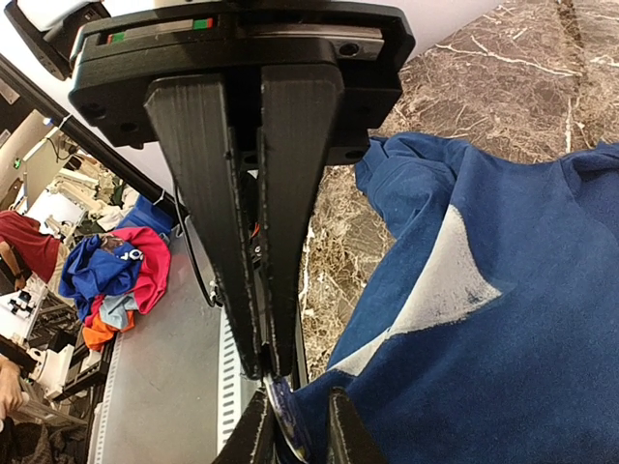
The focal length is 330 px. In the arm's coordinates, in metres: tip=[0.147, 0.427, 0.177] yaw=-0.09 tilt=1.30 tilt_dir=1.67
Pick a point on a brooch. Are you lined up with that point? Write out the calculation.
Brooch: at (283, 418)
Where the gripper would land if lowered straight down: (302, 400)
Offset right in the picture ≈ 0.006 m, after correcting for the viewing angle (in raw pixels, the point is left of the landing spot)
Offset up in the picture ≈ -0.011 m
Picture right, in the arm's axes = (cos(yaw), sin(yaw)) = (cos(-0.09), sin(-0.09)) = (0.996, -0.090)
Picture up, in the arm's axes = (-sin(yaw), cos(yaw)) = (0.090, 0.996)
Move = offset right × picture right + offset up × picture up = 0.006 × (0.996, -0.090) + (-0.011) × (0.090, 0.996) = (0.005, -0.011) m
Target = tip + move = (0.147, 0.427) + (0.005, -0.011) = (0.152, 0.416) m
Distance to move = √(0.005² + (-0.011)²) = 0.012 m
Lined up (within 0.02 m)? 0.012 < 0.02, so yes
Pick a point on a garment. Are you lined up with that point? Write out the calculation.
Garment: at (503, 388)
Where the gripper would land if lowered straight down: (302, 400)
Offset right in the picture ≈ 0.056 m
Offset up in the picture ≈ 0.008 m
Picture right, in the arm's axes = (cos(yaw), sin(yaw)) = (cos(-0.09), sin(-0.09)) = (0.996, -0.090)
Picture up, in the arm's axes = (-sin(yaw), cos(yaw)) = (0.090, 0.996)
Move = offset right × picture right + offset up × picture up = 0.056 × (0.996, -0.090) + 0.008 × (0.090, 0.996) = (0.056, 0.003) m
Target = tip + move = (0.147, 0.427) + (0.056, 0.003) = (0.203, 0.430) m
Distance to move = √(0.056² + 0.003²) = 0.056 m
Lined up (within 0.02 m)? 0.056 ≥ 0.02, so no
